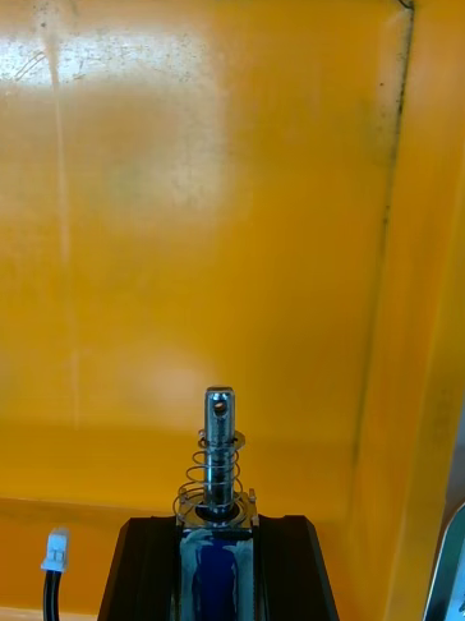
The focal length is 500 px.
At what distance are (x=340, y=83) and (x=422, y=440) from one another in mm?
151

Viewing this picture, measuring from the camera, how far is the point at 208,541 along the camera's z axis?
9.4cm

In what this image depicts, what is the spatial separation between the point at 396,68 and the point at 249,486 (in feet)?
0.730

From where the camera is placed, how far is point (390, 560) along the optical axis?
21.6cm

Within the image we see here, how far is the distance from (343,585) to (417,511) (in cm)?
8.1

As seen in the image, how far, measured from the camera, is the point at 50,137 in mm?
227

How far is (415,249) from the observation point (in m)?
0.200

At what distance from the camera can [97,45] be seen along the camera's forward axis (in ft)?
0.701

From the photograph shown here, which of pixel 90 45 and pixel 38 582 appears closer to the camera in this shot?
pixel 90 45

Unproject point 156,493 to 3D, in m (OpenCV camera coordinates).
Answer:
(-0.044, 0.105, 0.289)

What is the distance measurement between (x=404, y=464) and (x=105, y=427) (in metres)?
0.157

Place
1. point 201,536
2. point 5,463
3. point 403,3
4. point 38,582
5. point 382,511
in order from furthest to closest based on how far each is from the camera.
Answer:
point 5,463 → point 38,582 → point 382,511 → point 403,3 → point 201,536

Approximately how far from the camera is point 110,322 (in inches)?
10.09

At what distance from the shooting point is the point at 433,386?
0.184 m

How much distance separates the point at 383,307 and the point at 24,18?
208 millimetres

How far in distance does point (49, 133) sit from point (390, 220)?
163 mm

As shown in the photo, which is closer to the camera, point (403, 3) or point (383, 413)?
point (403, 3)

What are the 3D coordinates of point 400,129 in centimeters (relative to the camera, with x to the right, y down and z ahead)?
(7.4, -7.9, 21.9)

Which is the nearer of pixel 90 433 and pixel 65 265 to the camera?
pixel 65 265

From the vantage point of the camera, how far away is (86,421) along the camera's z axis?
276mm

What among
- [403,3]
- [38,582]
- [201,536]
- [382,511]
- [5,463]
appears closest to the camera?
[201,536]

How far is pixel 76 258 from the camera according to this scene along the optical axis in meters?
0.246

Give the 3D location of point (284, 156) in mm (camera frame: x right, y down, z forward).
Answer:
(23, -70, 225)
